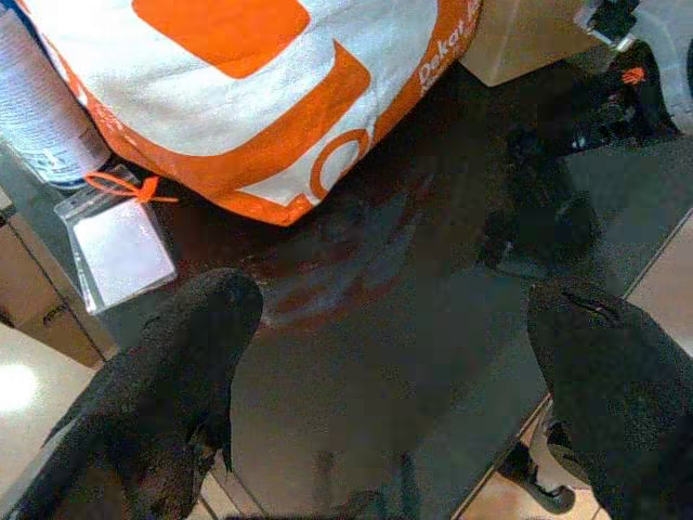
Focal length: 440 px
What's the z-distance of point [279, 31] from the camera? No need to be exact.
Roughly 21 cm.

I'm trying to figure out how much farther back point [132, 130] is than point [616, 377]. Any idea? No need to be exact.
Close to 17 cm.

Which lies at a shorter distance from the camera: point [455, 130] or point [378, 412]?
Point [378, 412].

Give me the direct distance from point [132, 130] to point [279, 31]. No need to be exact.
Estimated: 10 cm.

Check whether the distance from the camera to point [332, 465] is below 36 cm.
yes

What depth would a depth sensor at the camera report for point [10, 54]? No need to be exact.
Around 25 cm.

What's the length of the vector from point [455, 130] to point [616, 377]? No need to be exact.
Looks like 33 cm.

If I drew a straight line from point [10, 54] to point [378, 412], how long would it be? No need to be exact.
roughly 30 cm

